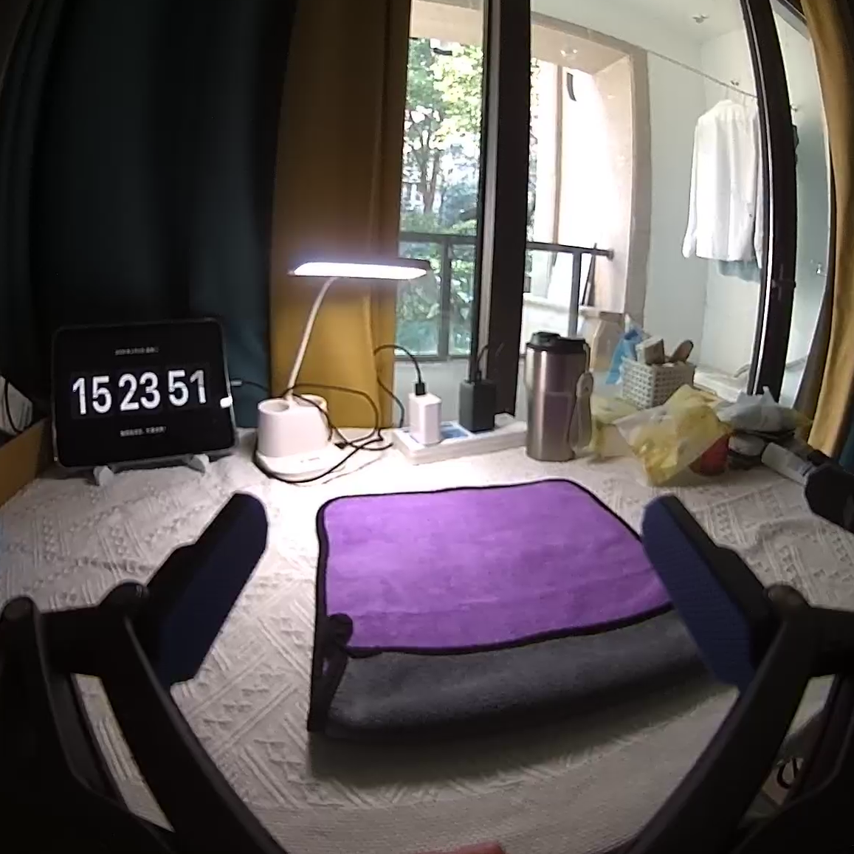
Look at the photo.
In the real world, how wide is the steel tumbler @ <554, 396> (mm)?
Answer: 85 millimeters
Estimate the actual length of the steel tumbler @ <554, 396>. Use mm.
Answer: 171 millimeters
ok so the lit desk lamp @ <300, 426> and the towel @ <484, 567>, which one is further away from the camera in this shot
Answer: the lit desk lamp
Looking at this photo, what's the depth of the tablet clock @ <141, 393> (mm)?
Answer: 471 millimeters
ok so the white textured tablecloth @ <108, 552> and the steel tumbler @ <554, 396>, which one is further away from the camera in this shot
Answer: the steel tumbler
Distance between the towel @ <484, 567> and the tablet clock @ <141, 393> please
Use mm.
Answer: 452 millimeters
